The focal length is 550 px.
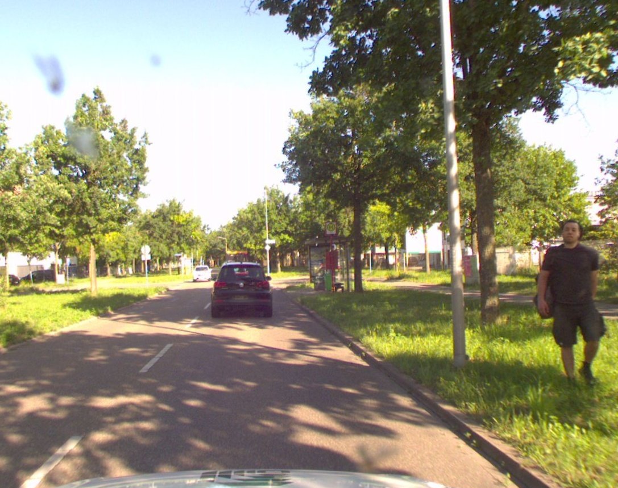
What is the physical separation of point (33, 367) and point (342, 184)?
53.2ft

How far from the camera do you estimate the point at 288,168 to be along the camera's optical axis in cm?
2125

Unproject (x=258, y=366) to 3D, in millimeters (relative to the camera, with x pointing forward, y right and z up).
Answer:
(8310, -810, -1838)

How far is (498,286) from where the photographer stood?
428 inches

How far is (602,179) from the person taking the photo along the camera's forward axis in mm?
18650

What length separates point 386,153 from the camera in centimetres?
2154

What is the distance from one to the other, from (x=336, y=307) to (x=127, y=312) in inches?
311

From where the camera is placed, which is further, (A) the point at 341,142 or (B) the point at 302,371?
(A) the point at 341,142

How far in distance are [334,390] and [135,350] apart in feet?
15.5

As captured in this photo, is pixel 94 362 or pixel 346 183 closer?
pixel 94 362

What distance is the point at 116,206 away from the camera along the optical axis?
28.1m

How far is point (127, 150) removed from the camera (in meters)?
29.6

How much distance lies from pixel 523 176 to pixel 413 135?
21955mm

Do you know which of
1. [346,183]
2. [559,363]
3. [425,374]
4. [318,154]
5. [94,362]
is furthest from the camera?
[346,183]

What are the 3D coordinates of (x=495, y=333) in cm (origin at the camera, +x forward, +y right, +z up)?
(984, 308, -151)

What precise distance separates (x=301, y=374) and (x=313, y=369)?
0.31 meters

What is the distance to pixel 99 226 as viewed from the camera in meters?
27.5

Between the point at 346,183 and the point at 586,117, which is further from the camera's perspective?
the point at 346,183

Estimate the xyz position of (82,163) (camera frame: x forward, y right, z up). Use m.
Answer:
(25.36, -10.98, 3.84)

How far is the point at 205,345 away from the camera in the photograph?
34.3 ft

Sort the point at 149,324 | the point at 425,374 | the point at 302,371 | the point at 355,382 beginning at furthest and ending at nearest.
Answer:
the point at 149,324 > the point at 302,371 > the point at 355,382 > the point at 425,374

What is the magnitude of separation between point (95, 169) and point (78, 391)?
72.7 feet

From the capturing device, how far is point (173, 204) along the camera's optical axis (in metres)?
65.1
